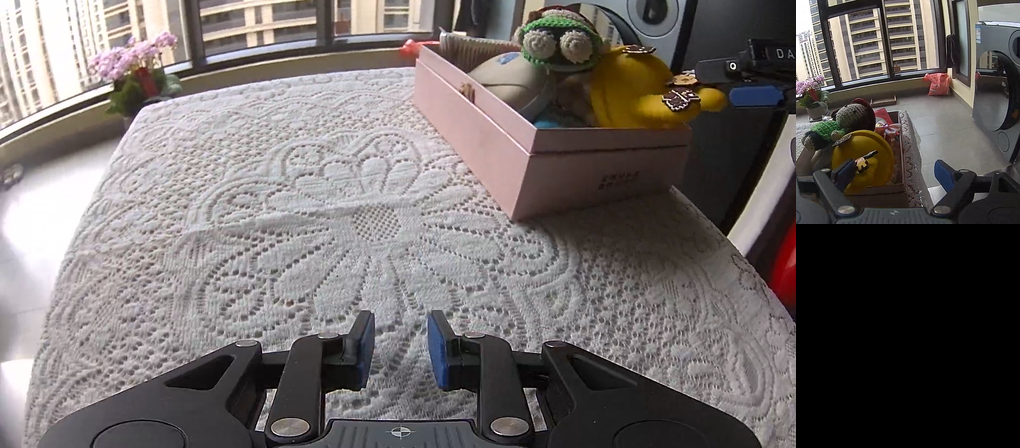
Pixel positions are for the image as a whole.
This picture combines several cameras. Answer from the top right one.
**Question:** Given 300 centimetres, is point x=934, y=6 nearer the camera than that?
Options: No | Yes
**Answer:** Yes

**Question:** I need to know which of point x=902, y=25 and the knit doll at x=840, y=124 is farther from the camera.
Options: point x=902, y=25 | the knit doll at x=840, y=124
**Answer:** point x=902, y=25

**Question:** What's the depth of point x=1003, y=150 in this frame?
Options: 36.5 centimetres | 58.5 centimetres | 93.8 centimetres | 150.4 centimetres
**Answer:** 93.8 centimetres

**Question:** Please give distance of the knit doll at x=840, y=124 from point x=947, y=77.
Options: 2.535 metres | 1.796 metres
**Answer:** 1.796 metres

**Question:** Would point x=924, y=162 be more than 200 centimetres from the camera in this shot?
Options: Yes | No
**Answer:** No

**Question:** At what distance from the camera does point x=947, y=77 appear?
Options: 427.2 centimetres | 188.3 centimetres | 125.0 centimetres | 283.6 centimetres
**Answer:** 188.3 centimetres

